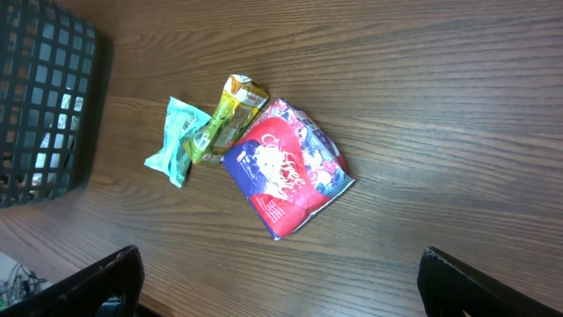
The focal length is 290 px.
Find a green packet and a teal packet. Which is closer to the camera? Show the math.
Green packet: pixel (243, 100), depth ≈ 37.9 cm
Teal packet: pixel (186, 118), depth ≈ 44.6 cm
Comparison: 37.9 < 44.6
Closer to the camera: green packet
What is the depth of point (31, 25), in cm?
44.1
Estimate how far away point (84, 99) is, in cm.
53.9
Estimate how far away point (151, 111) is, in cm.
52.1
